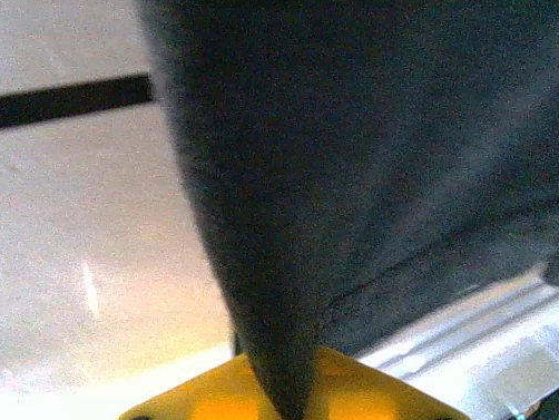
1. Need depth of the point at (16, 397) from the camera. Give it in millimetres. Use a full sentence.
Relative to the camera, the point at (16, 397) sits at a depth of 79 mm.
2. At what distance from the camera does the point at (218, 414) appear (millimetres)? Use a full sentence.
The distance from the camera to the point at (218, 414) is 72 mm.
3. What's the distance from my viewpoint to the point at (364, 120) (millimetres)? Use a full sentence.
From the look of it, the point at (364, 120) is 70 mm from the camera.
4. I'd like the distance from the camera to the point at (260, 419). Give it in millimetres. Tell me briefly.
The point at (260, 419) is at a depth of 65 mm.
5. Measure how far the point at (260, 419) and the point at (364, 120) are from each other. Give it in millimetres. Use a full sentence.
The 3D distance between the point at (260, 419) and the point at (364, 120) comes to 48 mm.
